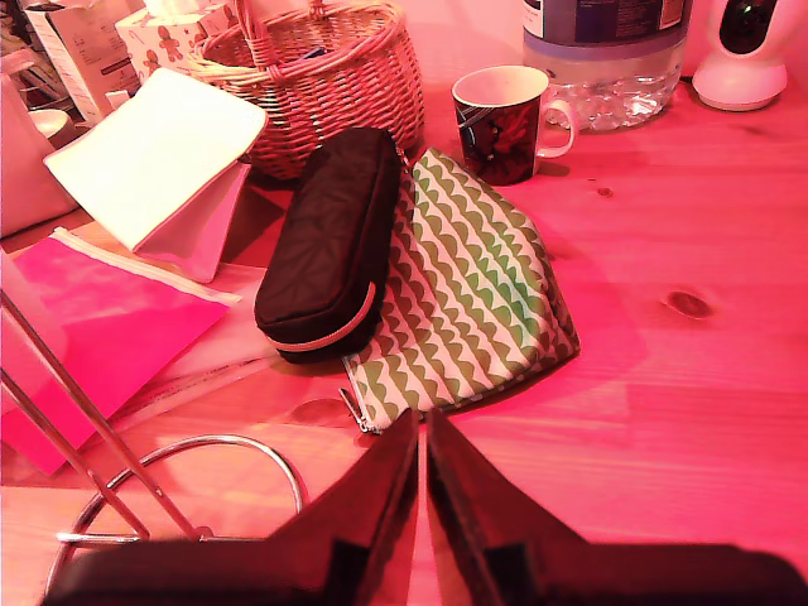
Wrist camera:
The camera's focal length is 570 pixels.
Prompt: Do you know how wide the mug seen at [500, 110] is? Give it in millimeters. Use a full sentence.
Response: Width-wise, the mug seen at [500, 110] comes in at 97 millimeters.

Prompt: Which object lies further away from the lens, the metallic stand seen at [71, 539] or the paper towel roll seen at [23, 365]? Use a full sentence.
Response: Looking at the metallic stand seen at [71, 539] and the paper towel roll seen at [23, 365], the one further back is the paper towel roll.

